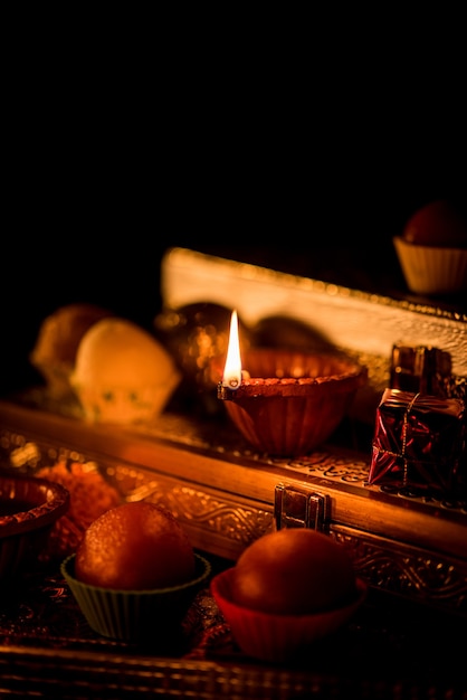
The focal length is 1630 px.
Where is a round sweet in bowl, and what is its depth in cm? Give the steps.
Location: (287, 594)
Edge pixels: (227, 622), (351, 565)
Size in the image = sqrt((351 - 227)^2 + (622 - 565)^2) = 136 px
True size ≈ 5.0 cm
Distance from the camera = focal length * true size / size in the image = 1630 * 5.0 / 136 = 59.9 cm
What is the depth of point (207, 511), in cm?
71.6
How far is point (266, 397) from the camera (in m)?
0.679
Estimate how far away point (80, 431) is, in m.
0.773
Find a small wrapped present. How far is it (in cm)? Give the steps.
Location: (420, 369)
Edge pixels: (391, 361), (450, 377)
Size in the image = sqrt((450 - 391)^2 + (377 - 361)^2) = 61 px
True size ≈ 2.6 cm
Distance from the camera = focal length * true size / size in the image = 1630 * 2.6 / 61 = 69.5 cm
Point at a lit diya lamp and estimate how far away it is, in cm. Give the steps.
Location: (287, 395)
Edge pixels: (218, 387), (351, 403)
Size in the image = sqrt((351 - 218)^2 + (403 - 387)^2) = 134 px
True size ≈ 5.7 cm
Distance from the camera = focal length * true size / size in the image = 1630 * 5.7 / 134 = 69.3 cm
